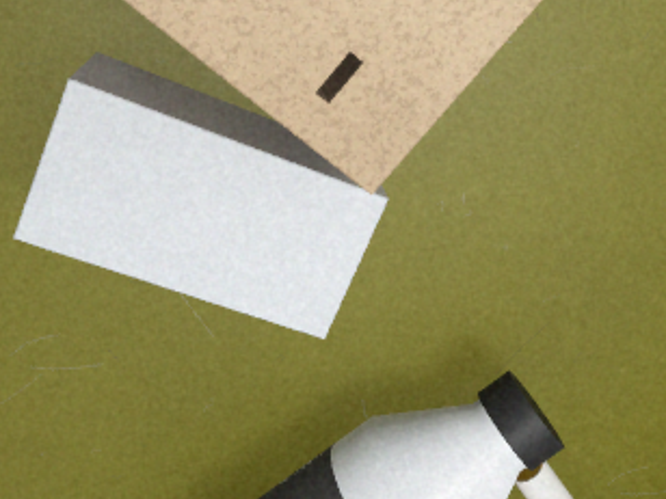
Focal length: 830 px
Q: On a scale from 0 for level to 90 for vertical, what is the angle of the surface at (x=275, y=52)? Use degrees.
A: 0°.
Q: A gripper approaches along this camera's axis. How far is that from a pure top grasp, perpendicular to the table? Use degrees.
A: 23°.
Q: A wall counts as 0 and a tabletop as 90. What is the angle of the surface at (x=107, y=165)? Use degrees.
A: 90°.
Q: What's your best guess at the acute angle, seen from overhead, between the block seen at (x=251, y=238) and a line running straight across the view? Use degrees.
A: 23°.
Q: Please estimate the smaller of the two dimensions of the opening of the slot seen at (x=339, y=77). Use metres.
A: 0.004 meters.
